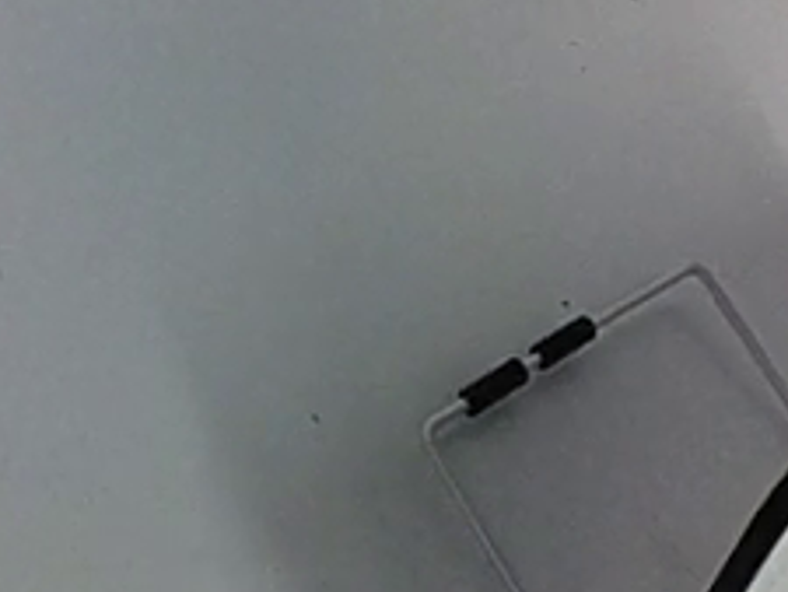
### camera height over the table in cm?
36.2 cm

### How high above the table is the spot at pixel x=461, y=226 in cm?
0.0 cm

